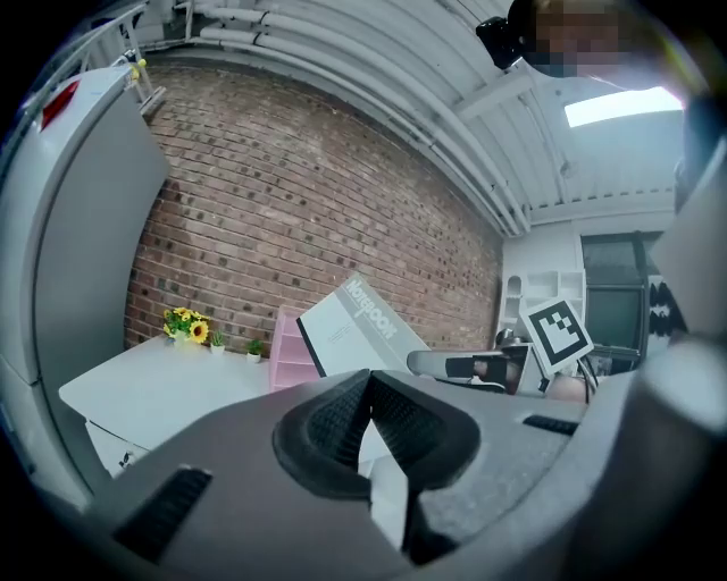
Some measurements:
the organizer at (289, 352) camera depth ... 448 mm
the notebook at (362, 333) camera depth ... 223 mm
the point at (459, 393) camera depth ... 70 mm
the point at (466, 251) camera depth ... 1593 mm
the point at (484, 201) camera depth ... 1601 mm
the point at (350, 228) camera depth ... 958 mm
